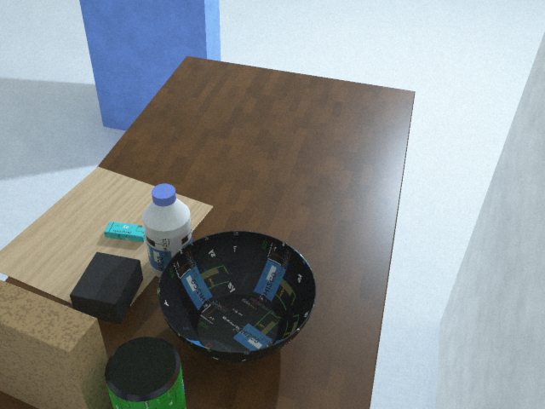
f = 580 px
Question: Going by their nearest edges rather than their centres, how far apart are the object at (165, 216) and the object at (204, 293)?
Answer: 20 mm

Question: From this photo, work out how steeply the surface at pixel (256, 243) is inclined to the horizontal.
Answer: 73 degrees

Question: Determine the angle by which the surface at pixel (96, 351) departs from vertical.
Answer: 0 degrees

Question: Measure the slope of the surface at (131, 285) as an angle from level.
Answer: 89 degrees

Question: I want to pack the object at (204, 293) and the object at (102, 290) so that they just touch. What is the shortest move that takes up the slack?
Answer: 61 mm

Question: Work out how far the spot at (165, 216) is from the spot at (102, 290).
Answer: 122 mm

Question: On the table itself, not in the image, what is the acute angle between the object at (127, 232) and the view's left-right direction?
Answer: 9 degrees

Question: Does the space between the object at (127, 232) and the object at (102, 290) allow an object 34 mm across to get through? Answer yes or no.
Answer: yes

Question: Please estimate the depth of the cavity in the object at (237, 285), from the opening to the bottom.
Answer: 77 mm

